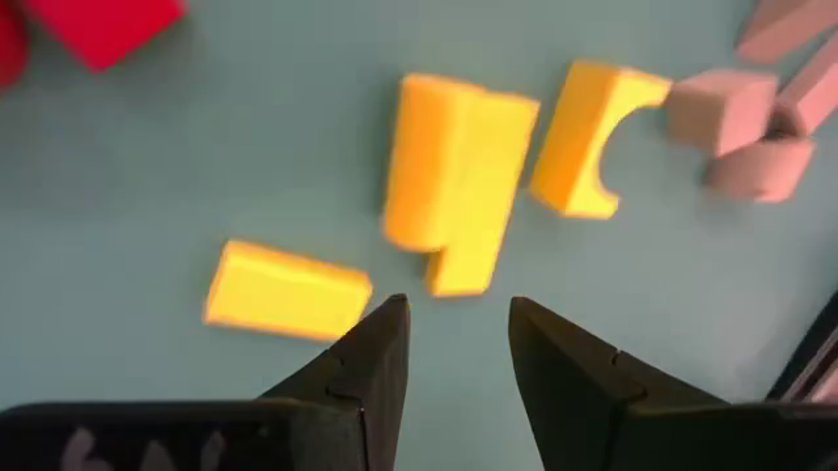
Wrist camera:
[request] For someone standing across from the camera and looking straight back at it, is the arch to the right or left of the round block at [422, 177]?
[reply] left
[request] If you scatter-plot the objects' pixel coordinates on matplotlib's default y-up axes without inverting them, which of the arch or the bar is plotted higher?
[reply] the bar
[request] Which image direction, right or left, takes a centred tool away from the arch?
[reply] left
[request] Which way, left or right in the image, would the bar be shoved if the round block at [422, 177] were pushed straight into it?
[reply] left
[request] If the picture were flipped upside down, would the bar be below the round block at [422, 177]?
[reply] no
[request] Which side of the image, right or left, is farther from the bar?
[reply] right
